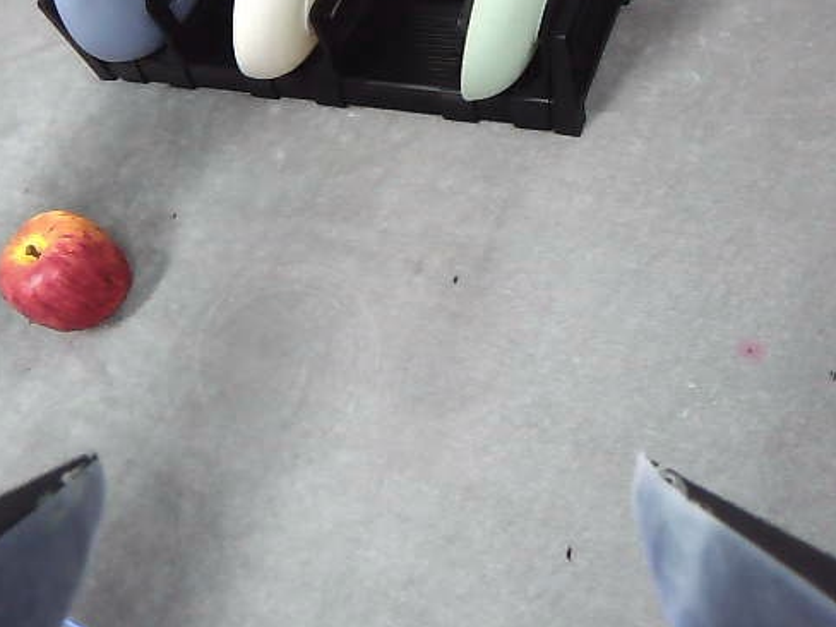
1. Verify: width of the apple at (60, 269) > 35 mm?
yep
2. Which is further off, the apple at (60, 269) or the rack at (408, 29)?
rack
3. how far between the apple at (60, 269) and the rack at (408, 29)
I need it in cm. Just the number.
28.3
